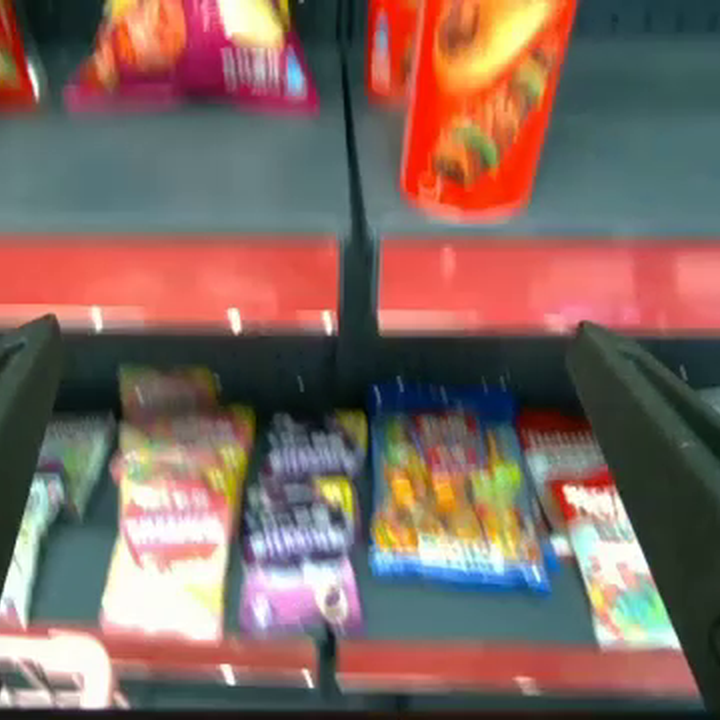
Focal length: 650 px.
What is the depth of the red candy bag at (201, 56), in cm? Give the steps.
Physical size ≈ 14.0 cm
Opposite edges: (91, 56), (303, 56)
Apparent size = 303 − 91 = 212 px
Depth = focal length × physical size / apparent size = 650 × 14.0 / 212 = 42.9 cm
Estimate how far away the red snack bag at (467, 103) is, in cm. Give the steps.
Physical size ≈ 5.9 cm
Opposite edges: (413, 97), (548, 114)
Apparent size = √((548 − 413)² + (114 − 97)²) = 136 px
Depth = focal length × physical size / apparent size = 650 × 5.9 / 136 = 28.2 cm
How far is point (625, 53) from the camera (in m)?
0.486
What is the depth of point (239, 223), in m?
0.303
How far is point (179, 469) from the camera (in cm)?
67.3
